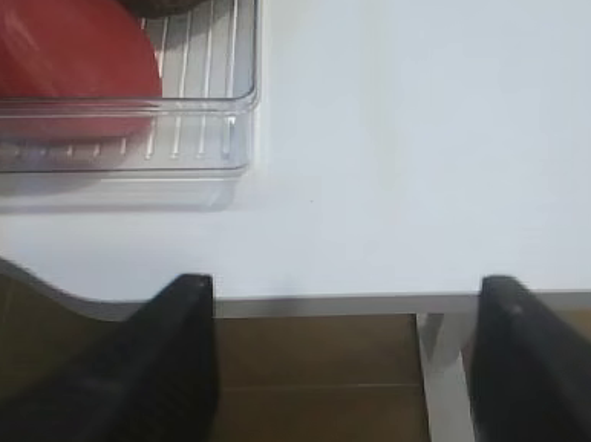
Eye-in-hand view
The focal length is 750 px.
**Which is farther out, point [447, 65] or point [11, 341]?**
Point [11, 341].

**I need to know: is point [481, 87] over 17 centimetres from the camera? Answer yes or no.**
Yes.

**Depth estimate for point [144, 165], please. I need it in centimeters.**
32.9 centimetres.

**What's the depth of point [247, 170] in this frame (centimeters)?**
32.8 centimetres.

